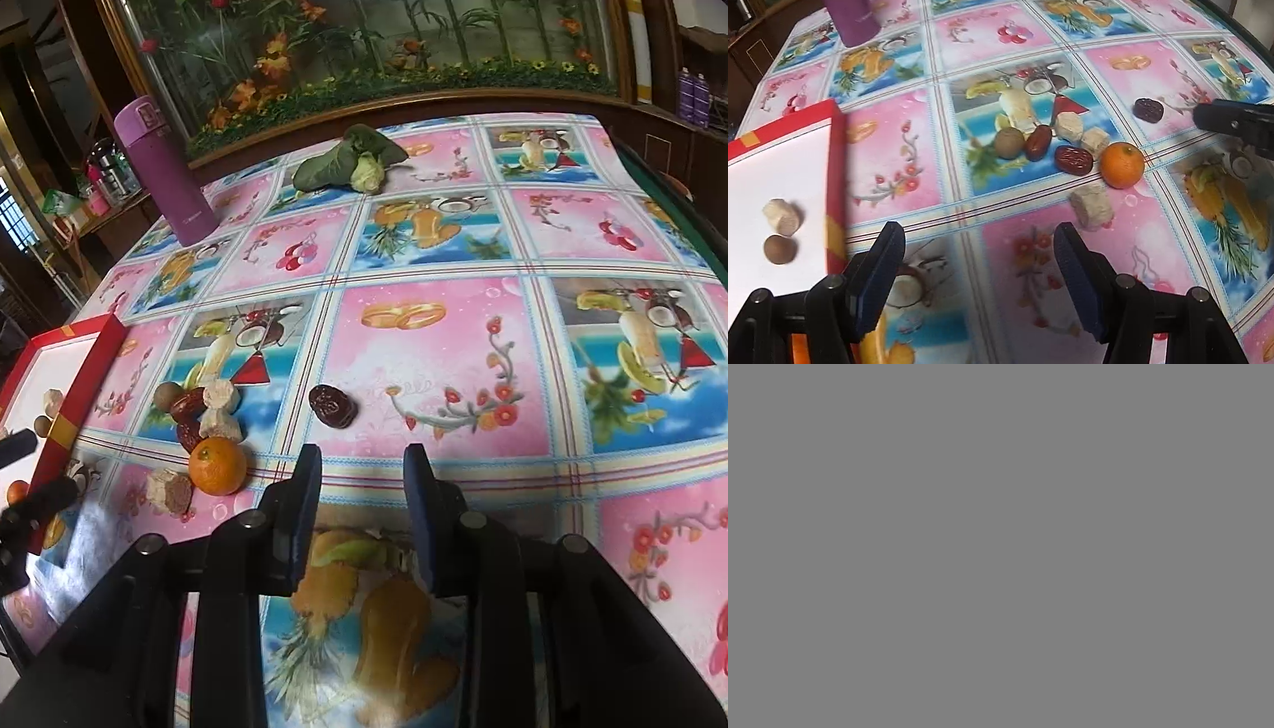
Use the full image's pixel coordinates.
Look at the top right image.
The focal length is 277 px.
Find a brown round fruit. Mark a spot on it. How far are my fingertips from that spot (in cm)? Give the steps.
Where the fingertips would meet: pixel (979, 225), depth ≈ 13.1 cm
Brown round fruit: pixel (1009, 142), depth ≈ 18.6 cm
Forward = object depth − fingertip depth = 18.6 − 13.1 = 5.5 cm
Right of the fingertips ≈ 2.0 cm
Down from the fingertips ≈ -4.2 cm
Total distance = √(forward² + right² + down²) = √(5.5² + 2.0² + (-4.2)²) = 7.2 cm
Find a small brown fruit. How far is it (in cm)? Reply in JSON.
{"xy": [780, 248], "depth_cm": 15.3}
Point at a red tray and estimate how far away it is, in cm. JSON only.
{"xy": [834, 164], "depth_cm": 19.5}
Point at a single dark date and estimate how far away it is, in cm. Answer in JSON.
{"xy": [1148, 109], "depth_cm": 18.9}
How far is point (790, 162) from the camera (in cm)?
22.1
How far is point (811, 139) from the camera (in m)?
0.234
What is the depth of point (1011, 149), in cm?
18.7
